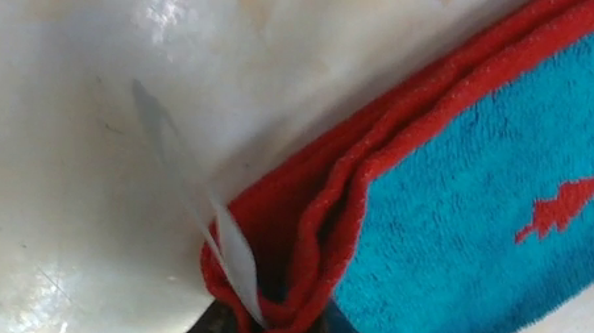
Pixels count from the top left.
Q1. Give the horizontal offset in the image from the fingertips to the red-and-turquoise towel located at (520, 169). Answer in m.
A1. Right by 0.069 metres.

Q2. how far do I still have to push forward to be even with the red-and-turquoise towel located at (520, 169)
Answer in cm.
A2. About 3.1 centimetres.

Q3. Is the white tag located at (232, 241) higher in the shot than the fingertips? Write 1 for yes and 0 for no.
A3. 1.

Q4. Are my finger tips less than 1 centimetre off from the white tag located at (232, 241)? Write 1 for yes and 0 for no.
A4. 0

